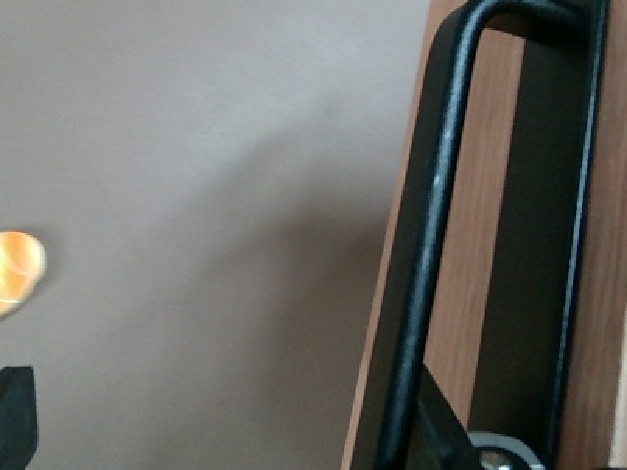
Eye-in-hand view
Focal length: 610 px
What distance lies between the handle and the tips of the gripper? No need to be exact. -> 0.12 metres away.
